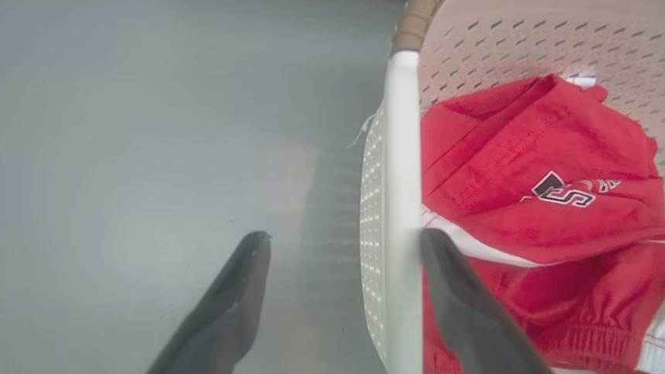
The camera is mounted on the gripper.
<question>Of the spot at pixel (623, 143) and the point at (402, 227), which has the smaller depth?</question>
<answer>the point at (402, 227)</answer>
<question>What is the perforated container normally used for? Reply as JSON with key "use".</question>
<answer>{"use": "holding laundry"}</answer>
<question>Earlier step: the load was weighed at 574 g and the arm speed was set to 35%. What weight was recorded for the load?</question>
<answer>574 g</answer>
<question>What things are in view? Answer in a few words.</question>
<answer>Basket, red clothing, grey surface, gripper fingers</answer>
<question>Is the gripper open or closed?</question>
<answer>The gripper is open, with its two fingers apart.</answer>
